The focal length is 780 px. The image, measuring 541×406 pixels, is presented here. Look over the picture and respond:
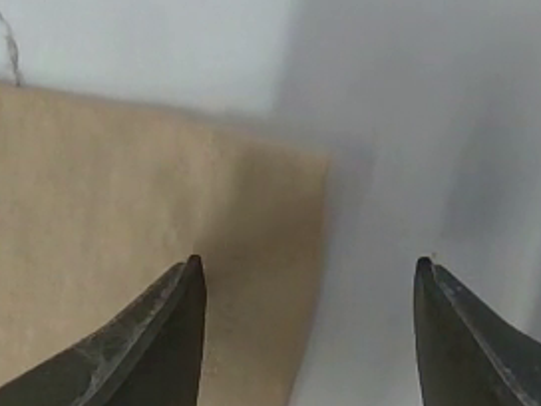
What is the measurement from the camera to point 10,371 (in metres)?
0.164

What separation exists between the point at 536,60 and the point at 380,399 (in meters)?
0.078

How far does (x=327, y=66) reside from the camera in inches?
5.90

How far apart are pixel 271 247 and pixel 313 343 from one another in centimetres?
2.3

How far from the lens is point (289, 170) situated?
6.10 inches

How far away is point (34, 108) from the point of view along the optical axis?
15.1cm

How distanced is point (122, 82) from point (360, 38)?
0.153 feet

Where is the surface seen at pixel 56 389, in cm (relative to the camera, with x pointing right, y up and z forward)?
(-2.4, -2.1, 9.1)

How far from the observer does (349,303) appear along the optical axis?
162 millimetres

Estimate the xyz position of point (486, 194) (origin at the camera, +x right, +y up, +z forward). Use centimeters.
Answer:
(4.4, 0.2, 15.7)

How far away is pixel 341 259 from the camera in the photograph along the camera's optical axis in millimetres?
160

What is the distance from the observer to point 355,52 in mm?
149

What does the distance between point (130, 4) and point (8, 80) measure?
27 mm

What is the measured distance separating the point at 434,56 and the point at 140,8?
2.25 inches

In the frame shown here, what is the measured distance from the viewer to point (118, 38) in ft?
0.485

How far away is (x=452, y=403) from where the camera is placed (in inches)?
4.39

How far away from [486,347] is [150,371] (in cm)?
4.4

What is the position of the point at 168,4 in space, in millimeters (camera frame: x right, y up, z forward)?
(-19, 37, 146)
